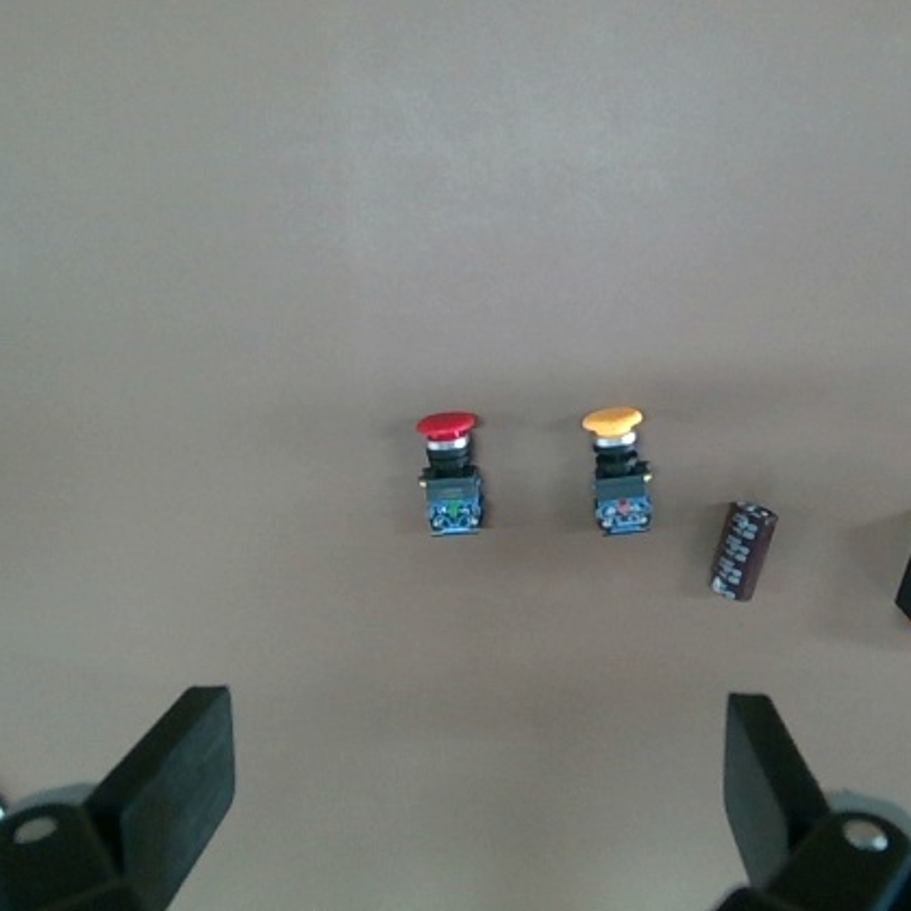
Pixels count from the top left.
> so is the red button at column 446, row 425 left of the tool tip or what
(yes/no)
Yes
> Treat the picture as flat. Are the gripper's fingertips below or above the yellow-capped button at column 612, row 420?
Below
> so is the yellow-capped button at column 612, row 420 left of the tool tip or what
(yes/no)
No
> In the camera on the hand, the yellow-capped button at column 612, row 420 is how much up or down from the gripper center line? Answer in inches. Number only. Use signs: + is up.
0.3
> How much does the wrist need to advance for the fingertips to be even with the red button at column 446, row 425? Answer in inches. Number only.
15.3
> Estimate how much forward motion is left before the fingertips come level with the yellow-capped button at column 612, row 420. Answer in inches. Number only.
15.0
